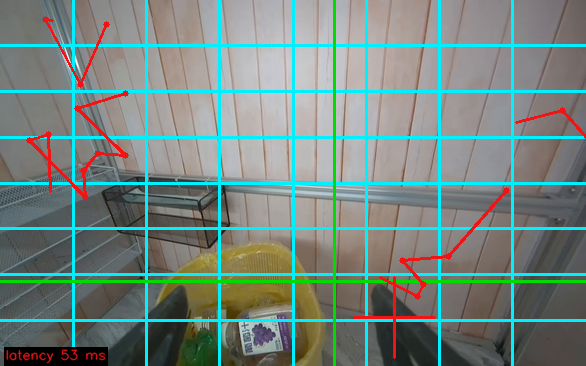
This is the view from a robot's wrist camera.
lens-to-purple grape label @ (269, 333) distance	0.352 metres.
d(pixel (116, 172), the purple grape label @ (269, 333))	0.699 metres.
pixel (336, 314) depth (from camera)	0.621 metres.
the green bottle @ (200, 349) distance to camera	0.343 metres.
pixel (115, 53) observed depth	0.599 metres.
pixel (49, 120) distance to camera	0.576 metres.
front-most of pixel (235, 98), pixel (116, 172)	Pixel (235, 98).
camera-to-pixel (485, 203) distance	0.422 metres.
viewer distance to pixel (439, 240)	0.490 metres.
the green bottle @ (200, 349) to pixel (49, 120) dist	0.707 metres.
